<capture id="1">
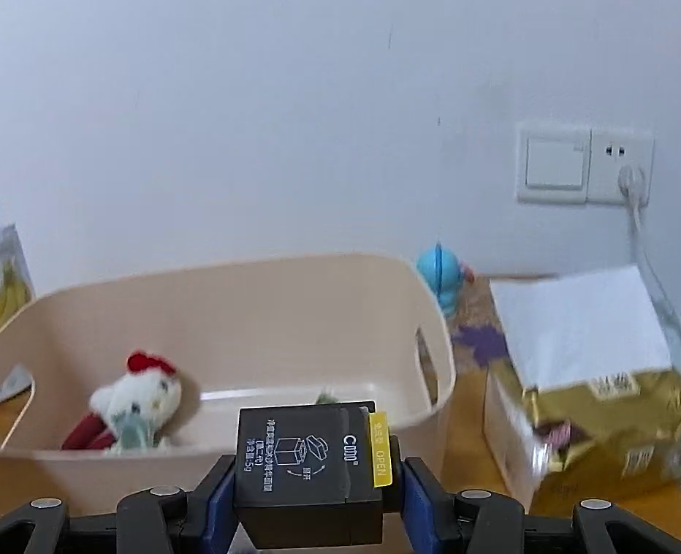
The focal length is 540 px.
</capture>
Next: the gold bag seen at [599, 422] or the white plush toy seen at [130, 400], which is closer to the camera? gold bag
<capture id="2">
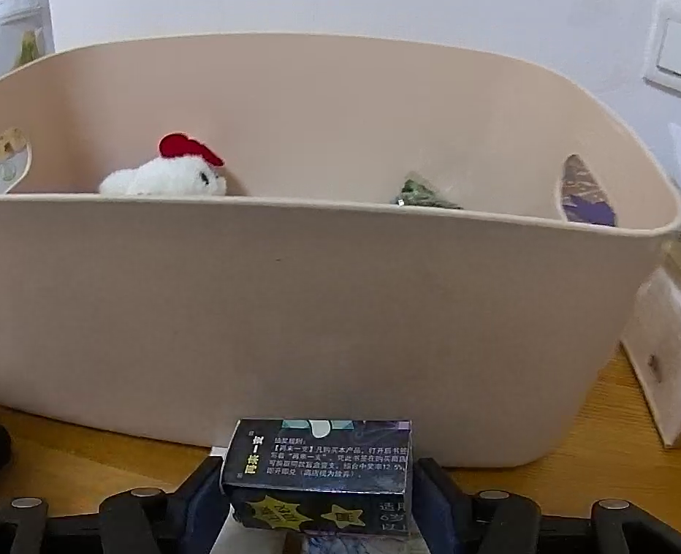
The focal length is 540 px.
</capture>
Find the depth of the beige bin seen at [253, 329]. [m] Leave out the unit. 0.142
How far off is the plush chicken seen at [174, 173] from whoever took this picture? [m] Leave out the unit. 0.284
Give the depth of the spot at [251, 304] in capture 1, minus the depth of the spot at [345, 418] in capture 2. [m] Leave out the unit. 0.238
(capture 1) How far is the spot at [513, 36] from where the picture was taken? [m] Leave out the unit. 0.517
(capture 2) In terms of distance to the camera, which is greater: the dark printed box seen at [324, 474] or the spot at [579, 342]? spot at [579, 342]
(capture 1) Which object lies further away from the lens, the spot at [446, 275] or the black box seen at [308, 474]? spot at [446, 275]
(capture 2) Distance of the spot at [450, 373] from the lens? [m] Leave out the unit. 0.151
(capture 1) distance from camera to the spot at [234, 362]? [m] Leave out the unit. 0.423
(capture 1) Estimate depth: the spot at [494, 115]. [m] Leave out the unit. 0.554
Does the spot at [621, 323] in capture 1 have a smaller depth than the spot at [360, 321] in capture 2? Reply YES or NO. NO.
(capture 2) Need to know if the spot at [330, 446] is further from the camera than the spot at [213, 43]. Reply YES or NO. NO.
